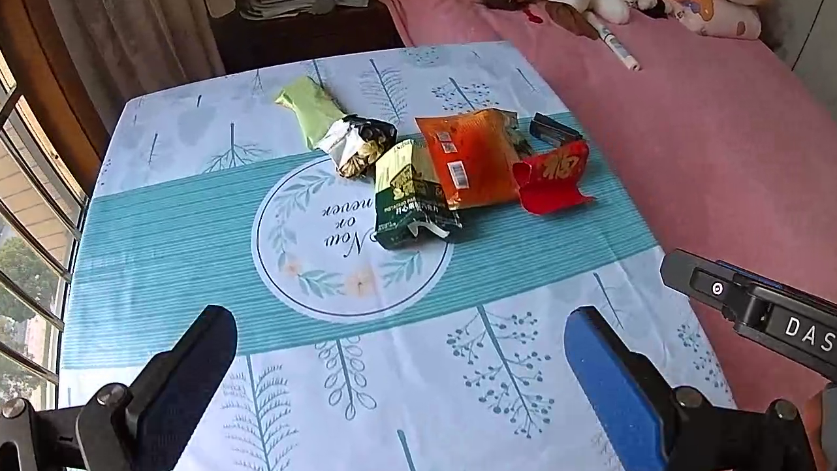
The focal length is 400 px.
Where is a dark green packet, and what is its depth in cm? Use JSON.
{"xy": [410, 196], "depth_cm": 36.5}
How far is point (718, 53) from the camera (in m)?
1.058
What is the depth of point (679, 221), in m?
0.574
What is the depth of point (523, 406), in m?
0.288
